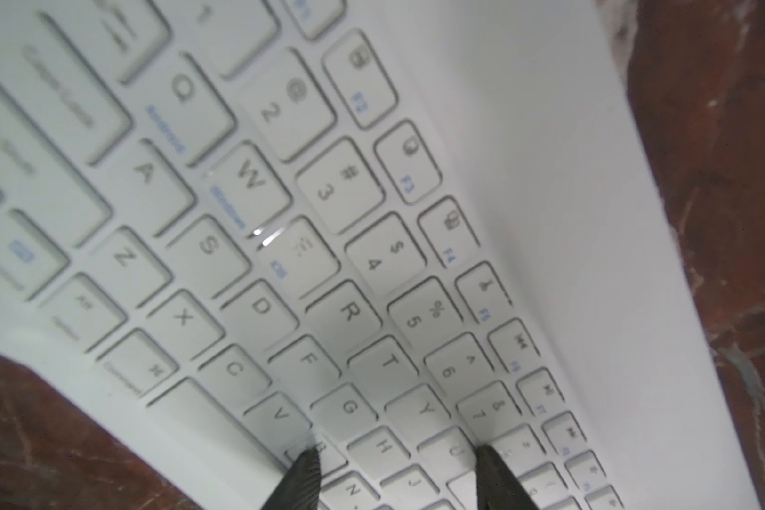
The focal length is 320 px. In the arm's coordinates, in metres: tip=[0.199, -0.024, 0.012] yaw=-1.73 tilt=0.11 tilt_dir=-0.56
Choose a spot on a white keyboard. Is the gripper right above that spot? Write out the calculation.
White keyboard: at (209, 201)
Spot straight below the gripper: (394, 460)
Error right in the picture: about -0.039 m
Error up in the picture: about 0.073 m
Picture right, in the arm's axes = (cos(yaw), sin(yaw)) = (cos(-1.73), sin(-1.73)) = (-0.159, -0.987)
Picture up, in the arm's axes = (-sin(yaw), cos(yaw)) = (0.987, -0.159)
Move = error right * picture right + error up * picture up = -0.039 * (-0.159, -0.987) + 0.073 * (0.987, -0.159) = (0.078, 0.027) m
New position = tip + move = (0.199, -0.024) + (0.078, 0.027) = (0.277, 0.003) m
Length of the move = sqrt(0.078^2 + 0.027^2) = 0.083 m
Lined up (within 0.02 m)? 0.083 >= 0.02, so no
